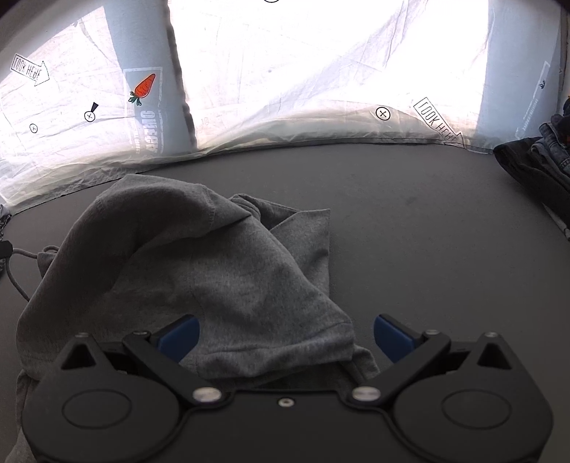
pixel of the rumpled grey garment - (217, 273)
